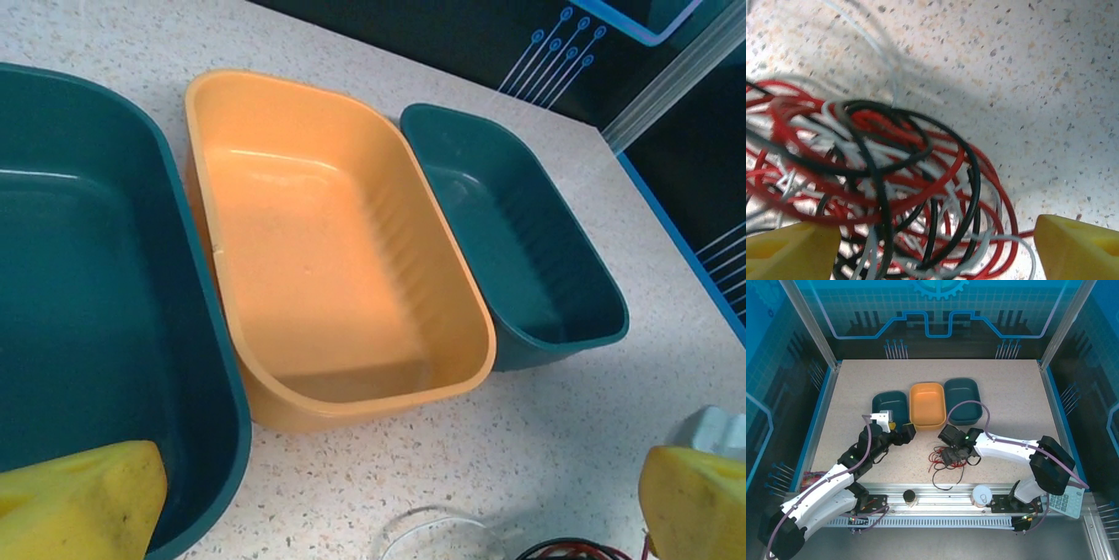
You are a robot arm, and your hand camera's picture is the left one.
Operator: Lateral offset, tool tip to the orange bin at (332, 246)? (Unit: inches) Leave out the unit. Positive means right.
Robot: -2.0
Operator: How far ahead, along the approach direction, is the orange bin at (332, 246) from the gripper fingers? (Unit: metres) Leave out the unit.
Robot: 0.267
